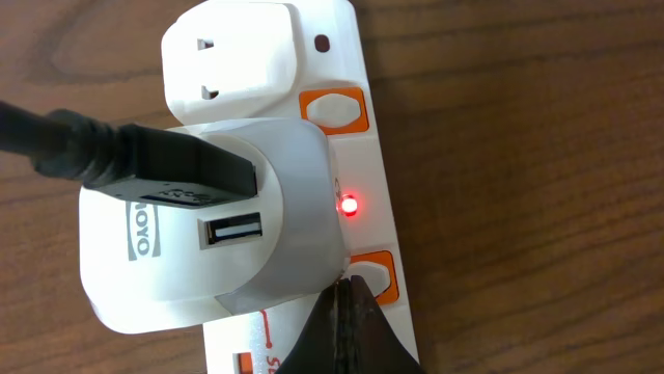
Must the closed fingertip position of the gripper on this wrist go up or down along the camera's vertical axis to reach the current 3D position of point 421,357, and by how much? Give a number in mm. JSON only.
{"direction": "down", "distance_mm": 25}

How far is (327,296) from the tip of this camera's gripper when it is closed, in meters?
0.013

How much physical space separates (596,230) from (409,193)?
6.3 cm

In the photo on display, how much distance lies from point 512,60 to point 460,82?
0.067 ft

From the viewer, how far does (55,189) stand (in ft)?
0.487

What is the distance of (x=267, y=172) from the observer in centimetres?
7.3

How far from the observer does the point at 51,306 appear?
0.464 ft

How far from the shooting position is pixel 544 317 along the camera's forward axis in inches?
4.41

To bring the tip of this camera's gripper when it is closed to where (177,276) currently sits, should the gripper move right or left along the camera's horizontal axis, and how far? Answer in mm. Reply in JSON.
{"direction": "left", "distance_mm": 33}

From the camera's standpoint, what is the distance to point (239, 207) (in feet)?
0.240

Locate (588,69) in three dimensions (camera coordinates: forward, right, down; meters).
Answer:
(0.120, 0.093, -0.042)

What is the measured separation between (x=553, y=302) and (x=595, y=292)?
0.044 ft

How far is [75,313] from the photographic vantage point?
139 mm

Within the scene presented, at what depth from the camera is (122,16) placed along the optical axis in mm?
155

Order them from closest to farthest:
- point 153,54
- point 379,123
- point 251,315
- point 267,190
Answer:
point 267,190 → point 251,315 → point 379,123 → point 153,54

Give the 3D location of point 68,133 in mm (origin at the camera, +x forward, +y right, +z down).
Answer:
(40, -31, -6)

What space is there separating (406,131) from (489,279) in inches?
2.37

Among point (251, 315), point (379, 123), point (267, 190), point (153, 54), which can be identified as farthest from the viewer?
point (153, 54)

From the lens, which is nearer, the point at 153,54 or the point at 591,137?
the point at 591,137

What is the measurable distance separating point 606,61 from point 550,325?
0.310ft

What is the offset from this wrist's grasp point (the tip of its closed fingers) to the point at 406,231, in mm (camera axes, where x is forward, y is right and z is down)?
(28, 28, -18)

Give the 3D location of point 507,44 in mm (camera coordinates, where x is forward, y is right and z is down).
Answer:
(125, 67, -53)

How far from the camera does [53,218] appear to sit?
147 mm

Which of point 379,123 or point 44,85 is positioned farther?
point 44,85

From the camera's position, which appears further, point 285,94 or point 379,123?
point 379,123

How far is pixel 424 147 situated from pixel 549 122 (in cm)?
4.4

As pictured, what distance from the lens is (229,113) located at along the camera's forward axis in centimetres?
10.9
